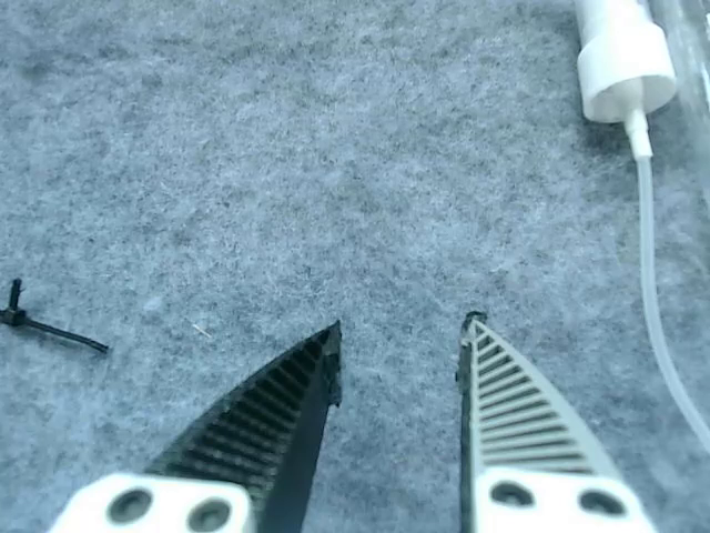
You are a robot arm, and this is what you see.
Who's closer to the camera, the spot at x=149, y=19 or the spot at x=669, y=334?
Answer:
the spot at x=669, y=334
